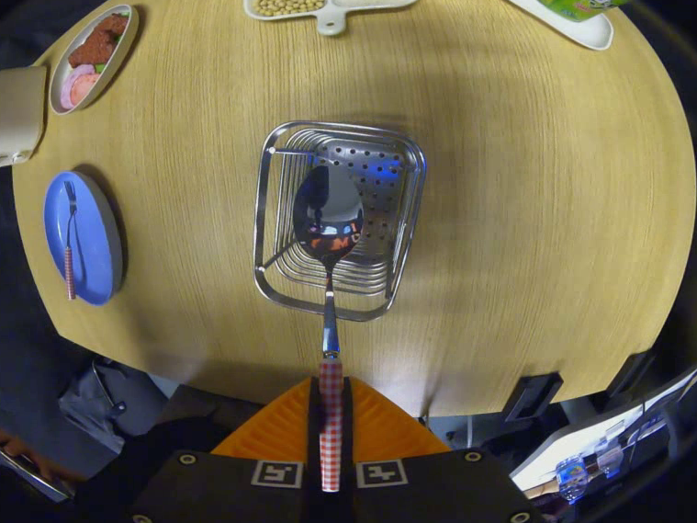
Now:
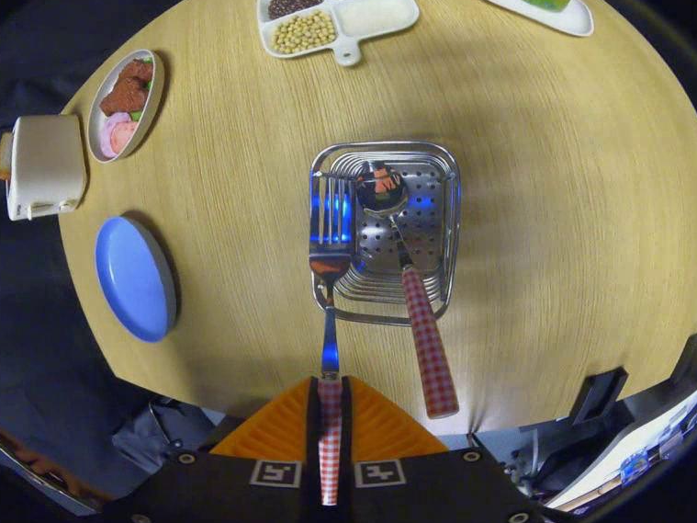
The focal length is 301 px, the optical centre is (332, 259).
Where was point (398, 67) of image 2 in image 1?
[382, 43]
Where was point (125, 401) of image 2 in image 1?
[68, 359]
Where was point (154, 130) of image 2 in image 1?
[115, 82]
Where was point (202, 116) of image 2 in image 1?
[166, 72]
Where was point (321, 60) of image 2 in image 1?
[302, 26]
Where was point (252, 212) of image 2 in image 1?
[202, 177]
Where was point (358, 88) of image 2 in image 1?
[334, 59]
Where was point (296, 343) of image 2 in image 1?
[237, 314]
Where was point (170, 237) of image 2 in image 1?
[118, 194]
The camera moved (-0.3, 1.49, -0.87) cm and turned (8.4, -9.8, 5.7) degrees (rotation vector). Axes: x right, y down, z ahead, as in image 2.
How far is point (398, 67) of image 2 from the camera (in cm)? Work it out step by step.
Same point in image 1: (382, 43)
Lens distortion: too large to triangulate
Depth by eye ≈ 20.5 cm
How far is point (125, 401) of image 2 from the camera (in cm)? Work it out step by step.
Same point in image 1: (68, 359)
Lens distortion: too large to triangulate
Depth by eye ≈ 73.9 cm
